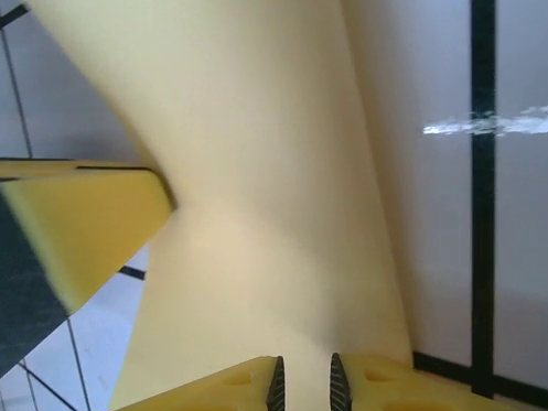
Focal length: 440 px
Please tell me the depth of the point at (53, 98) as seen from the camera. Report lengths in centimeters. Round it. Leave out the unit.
17
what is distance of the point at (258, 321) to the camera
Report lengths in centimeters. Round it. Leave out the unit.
11
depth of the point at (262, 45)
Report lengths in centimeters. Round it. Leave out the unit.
9
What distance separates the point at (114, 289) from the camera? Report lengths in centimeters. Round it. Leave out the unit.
18
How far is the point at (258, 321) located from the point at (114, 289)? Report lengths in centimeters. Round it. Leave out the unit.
9
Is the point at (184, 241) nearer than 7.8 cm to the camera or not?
no
